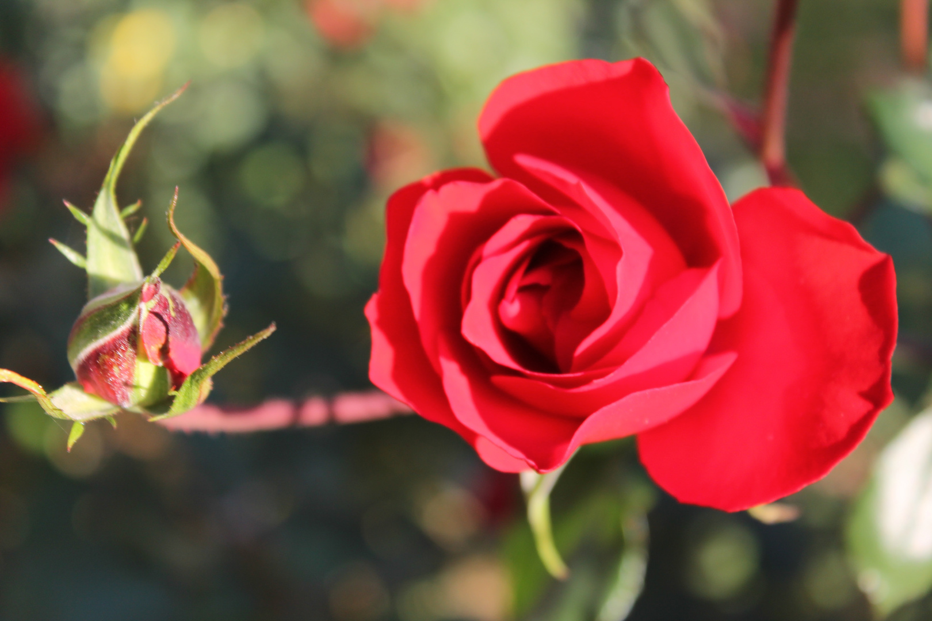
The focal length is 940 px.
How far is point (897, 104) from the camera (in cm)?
21.1
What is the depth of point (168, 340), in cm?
14.6
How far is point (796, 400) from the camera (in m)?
0.14
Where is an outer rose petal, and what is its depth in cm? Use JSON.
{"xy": [787, 361], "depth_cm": 13.9}
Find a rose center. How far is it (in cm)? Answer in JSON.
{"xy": [542, 302], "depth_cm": 15.6}
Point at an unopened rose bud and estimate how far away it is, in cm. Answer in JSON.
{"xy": [134, 344], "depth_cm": 14.4}
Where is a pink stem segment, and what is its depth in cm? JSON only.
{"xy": [289, 413], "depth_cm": 15.9}
